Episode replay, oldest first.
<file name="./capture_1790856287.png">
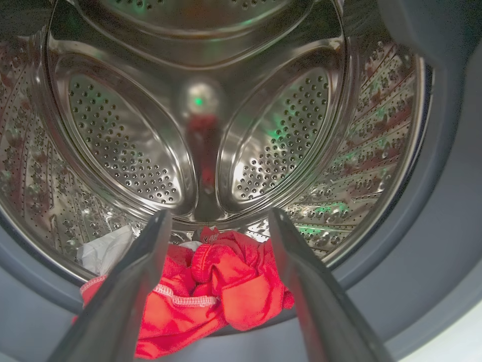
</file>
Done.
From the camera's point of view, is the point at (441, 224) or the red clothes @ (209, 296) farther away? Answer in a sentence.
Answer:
Out of the red clothes @ (209, 296) and the point at (441, 224), the one further from the camera is the red clothes @ (209, 296).
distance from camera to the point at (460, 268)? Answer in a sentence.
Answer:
The point at (460, 268) has a depth from the camera of 12.5 centimetres.
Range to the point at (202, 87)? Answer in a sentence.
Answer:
The distance from the camera to the point at (202, 87) is 38.7 centimetres.
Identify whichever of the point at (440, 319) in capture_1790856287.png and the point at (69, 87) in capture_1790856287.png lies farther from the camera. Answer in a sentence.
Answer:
Depth comparison of the point at (440, 319) in capture_1790856287.png and the point at (69, 87) in capture_1790856287.png: the farther is the point at (69, 87) in capture_1790856287.png.
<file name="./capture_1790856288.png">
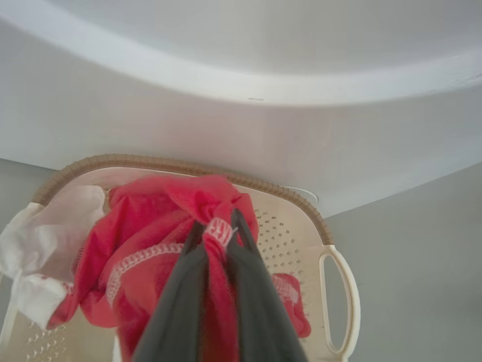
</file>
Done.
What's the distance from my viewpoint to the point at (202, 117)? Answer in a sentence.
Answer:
From the lens, the point at (202, 117) is about 19.0 centimetres away.
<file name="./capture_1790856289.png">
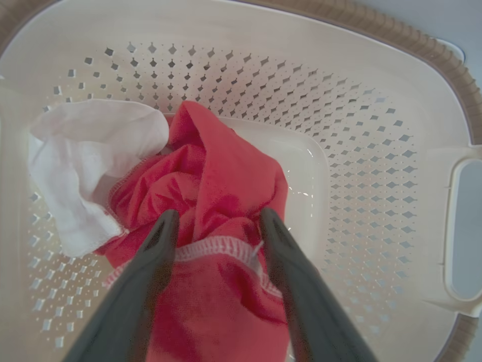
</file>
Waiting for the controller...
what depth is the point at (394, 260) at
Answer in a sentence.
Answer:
The z-distance from the camera to the point at (394, 260) is 18.8 centimetres.
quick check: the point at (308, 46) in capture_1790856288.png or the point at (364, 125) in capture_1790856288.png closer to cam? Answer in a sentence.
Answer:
Of the two, the point at (308, 46) in capture_1790856288.png and the point at (364, 125) in capture_1790856288.png, the one nearest the camera is the point at (308, 46) in capture_1790856288.png.
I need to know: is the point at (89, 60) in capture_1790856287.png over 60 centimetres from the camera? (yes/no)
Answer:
no
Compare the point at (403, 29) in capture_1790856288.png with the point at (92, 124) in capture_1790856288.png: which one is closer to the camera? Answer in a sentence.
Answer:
Between the point at (403, 29) in capture_1790856288.png and the point at (92, 124) in capture_1790856288.png, the one closer to the camera is the point at (403, 29) in capture_1790856288.png.
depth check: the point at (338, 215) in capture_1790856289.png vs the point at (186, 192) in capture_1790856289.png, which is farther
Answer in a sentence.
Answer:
Out of the point at (338, 215) in capture_1790856289.png and the point at (186, 192) in capture_1790856289.png, the one further from the camera is the point at (338, 215) in capture_1790856289.png.
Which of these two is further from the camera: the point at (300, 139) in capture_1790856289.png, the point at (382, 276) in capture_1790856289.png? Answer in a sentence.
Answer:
When the point at (300, 139) in capture_1790856289.png and the point at (382, 276) in capture_1790856289.png are compared by camera distance, the farther is the point at (300, 139) in capture_1790856289.png.
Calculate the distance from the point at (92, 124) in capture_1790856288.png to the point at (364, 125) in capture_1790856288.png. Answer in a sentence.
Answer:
A string stretched from the point at (92, 124) in capture_1790856288.png to the point at (364, 125) in capture_1790856288.png would measure 22.3 centimetres.
